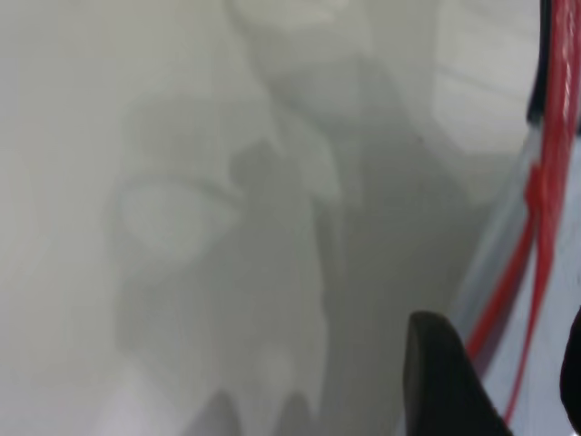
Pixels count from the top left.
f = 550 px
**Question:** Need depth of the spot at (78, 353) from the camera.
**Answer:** 21.4 centimeters

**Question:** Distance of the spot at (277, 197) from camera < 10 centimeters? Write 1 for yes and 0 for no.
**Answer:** 0

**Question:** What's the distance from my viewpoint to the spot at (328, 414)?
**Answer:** 23.9 centimeters

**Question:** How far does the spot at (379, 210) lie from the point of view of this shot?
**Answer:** 29.7 centimeters

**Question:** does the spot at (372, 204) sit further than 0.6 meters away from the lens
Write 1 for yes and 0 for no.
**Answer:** 0

